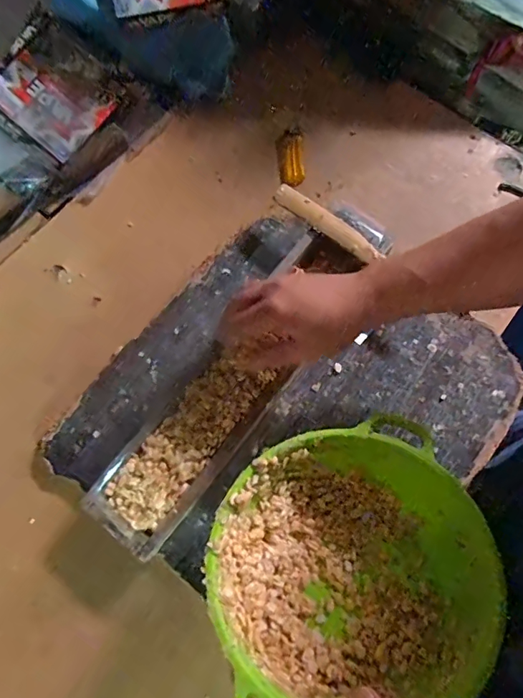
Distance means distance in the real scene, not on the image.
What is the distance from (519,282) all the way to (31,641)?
56.6 cm

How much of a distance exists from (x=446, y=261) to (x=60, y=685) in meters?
0.549

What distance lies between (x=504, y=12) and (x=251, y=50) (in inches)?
12.76

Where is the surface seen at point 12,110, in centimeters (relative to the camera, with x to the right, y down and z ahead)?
(-32.7, -31.3, 57.8)

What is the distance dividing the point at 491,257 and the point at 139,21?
0.507m

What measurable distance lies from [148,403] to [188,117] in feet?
1.261

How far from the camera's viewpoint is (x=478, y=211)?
0.572 metres

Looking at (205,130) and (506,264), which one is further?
(205,130)

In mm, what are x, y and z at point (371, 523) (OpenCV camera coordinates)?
(104, 165, 416)

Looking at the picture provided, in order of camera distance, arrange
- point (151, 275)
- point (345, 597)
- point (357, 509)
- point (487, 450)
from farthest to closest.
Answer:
point (151, 275)
point (487, 450)
point (357, 509)
point (345, 597)

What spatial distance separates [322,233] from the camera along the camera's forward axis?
0.504 m

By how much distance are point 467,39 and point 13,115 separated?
0.611 metres

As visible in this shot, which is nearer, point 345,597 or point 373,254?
point 345,597

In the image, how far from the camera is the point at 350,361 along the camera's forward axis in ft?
1.652

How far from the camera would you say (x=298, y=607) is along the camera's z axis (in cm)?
37.8

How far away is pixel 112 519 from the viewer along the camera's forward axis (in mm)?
424

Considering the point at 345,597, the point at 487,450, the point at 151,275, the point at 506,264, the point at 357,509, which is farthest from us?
the point at 151,275

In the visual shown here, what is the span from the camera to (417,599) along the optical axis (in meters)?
0.369

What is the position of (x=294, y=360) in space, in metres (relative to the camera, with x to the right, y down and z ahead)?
(0.030, 0.010, 0.410)

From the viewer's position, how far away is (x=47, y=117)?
0.581 m

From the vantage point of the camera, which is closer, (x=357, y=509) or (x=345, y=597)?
(x=345, y=597)

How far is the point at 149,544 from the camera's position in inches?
16.61

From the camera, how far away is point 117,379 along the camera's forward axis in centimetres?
50.0
